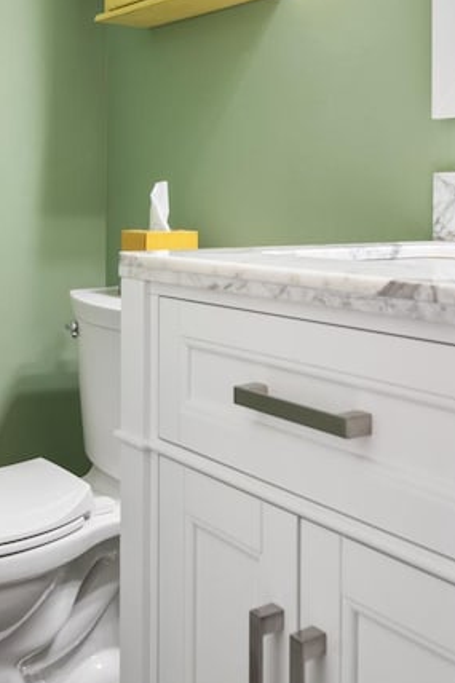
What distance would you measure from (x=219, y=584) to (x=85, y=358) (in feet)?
3.28

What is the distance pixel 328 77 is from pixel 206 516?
0.90 metres

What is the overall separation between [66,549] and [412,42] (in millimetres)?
1023

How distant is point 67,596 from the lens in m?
1.79

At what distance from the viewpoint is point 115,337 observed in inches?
73.4

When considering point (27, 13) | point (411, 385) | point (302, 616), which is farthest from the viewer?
point (27, 13)

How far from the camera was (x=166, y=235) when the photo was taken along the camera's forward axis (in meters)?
1.80

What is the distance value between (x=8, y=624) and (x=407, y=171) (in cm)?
100

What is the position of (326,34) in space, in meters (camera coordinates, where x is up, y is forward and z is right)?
(0.55, 1.63, 0.18)

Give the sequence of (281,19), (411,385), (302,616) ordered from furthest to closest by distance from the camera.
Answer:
(281,19)
(302,616)
(411,385)

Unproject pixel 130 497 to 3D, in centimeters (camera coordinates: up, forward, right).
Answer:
(-19, 120, -12)

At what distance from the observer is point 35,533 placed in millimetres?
1579

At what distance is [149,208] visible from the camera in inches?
86.7

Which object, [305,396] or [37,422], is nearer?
[305,396]

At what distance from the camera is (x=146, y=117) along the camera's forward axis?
7.14ft

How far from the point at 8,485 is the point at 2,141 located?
33.7 inches

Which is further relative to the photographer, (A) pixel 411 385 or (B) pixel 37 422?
(B) pixel 37 422

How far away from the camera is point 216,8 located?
1876 mm

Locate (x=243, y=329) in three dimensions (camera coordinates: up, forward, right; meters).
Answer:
(0.01, 0.97, 0.02)

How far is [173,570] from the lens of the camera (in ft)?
3.69

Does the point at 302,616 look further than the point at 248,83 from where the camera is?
No

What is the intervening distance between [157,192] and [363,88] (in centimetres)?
50

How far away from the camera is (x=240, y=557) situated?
1.01 metres
